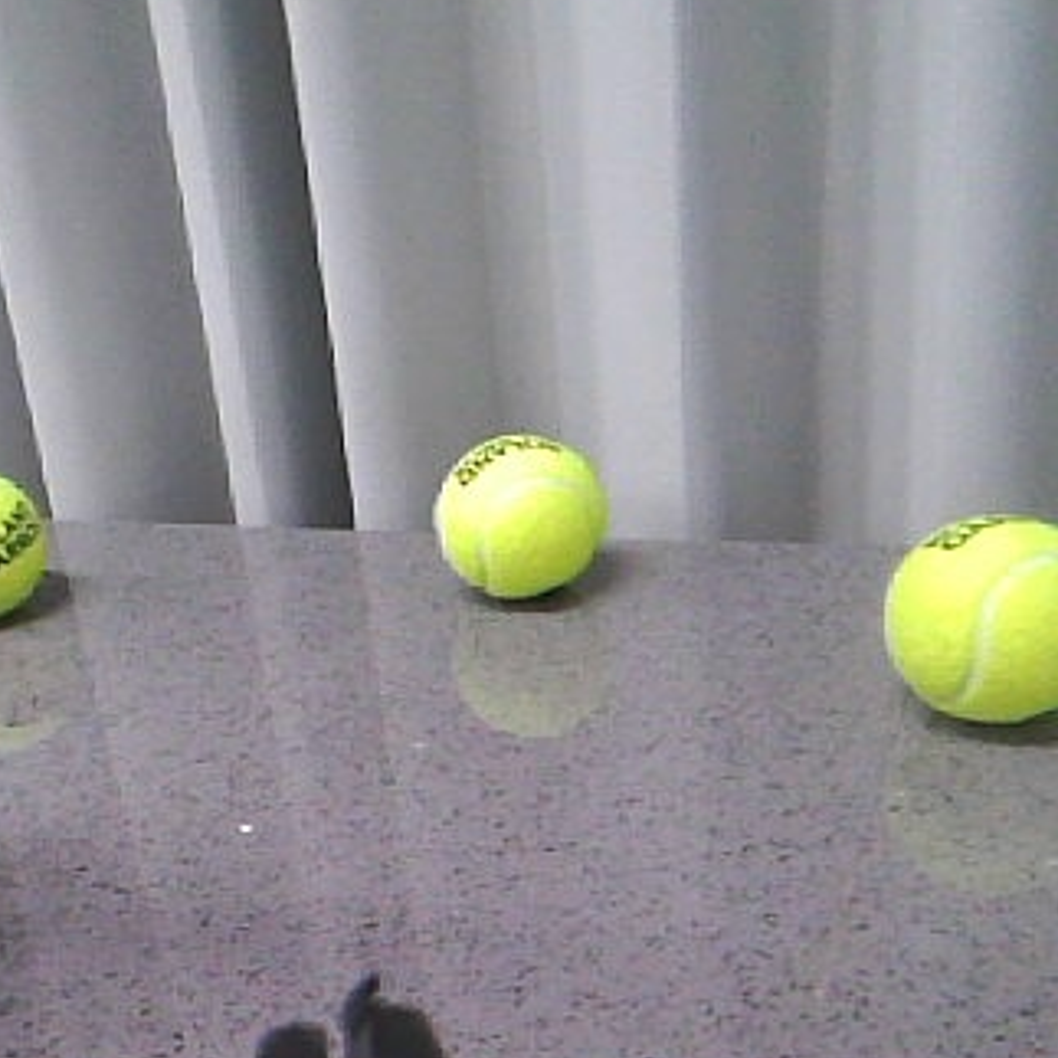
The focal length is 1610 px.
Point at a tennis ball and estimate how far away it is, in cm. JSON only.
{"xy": [1000, 617], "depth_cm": 49.0}
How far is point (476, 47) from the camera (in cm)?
68.4
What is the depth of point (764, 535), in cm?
73.0
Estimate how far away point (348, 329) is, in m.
0.736
